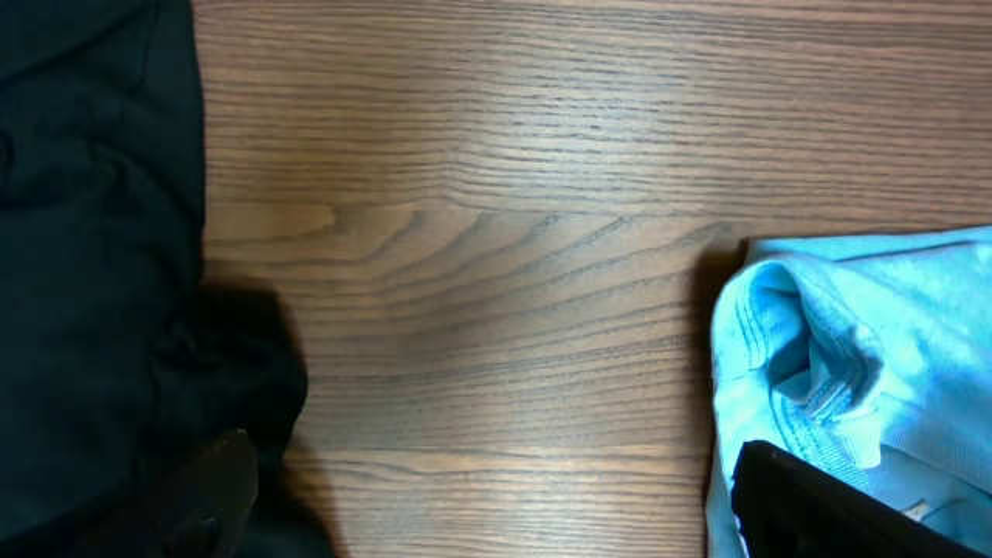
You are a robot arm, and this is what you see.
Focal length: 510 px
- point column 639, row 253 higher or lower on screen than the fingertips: Higher.
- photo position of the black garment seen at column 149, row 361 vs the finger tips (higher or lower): Higher.
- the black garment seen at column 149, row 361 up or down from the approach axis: Down.
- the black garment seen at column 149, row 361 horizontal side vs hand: Left.
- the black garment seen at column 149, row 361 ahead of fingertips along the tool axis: 9.8 centimeters.
